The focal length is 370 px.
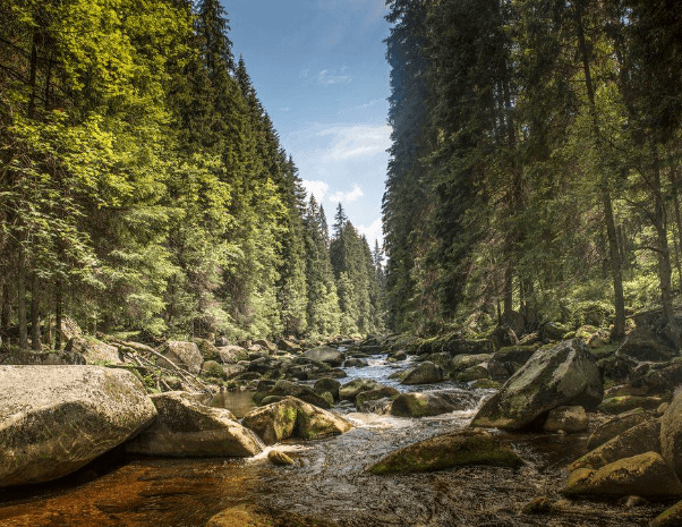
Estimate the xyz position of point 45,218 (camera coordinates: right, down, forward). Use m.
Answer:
(-6.19, -0.95, 7.82)

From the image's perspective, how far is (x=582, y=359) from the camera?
25.9 ft

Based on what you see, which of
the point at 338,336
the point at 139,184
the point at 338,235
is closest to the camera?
the point at 139,184

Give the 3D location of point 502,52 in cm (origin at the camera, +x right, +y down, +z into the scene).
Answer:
(645, -842, 1490)

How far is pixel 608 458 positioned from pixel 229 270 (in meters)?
20.8

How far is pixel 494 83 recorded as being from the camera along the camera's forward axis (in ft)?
52.5

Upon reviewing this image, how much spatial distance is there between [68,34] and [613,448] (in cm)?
1258

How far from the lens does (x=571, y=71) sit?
12609mm

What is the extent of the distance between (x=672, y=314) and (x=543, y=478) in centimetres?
799

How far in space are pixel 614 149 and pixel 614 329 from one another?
561 centimetres

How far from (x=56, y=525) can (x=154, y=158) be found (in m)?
10.9

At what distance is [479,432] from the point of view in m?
6.13

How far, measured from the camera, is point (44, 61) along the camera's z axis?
9.05 meters

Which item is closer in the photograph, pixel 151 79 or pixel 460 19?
pixel 151 79

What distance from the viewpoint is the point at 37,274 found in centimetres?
802

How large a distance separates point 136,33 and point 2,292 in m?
9.05

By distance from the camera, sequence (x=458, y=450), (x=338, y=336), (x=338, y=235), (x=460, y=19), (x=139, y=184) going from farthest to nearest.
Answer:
1. (x=338, y=235)
2. (x=338, y=336)
3. (x=460, y=19)
4. (x=139, y=184)
5. (x=458, y=450)

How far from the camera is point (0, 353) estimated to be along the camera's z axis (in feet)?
26.6

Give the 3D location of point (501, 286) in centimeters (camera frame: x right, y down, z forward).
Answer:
(655, 93, 1523)

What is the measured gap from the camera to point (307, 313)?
44531mm

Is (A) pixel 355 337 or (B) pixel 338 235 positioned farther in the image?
(B) pixel 338 235

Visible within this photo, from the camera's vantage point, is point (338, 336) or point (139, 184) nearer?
point (139, 184)

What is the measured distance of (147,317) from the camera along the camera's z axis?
40.3 ft
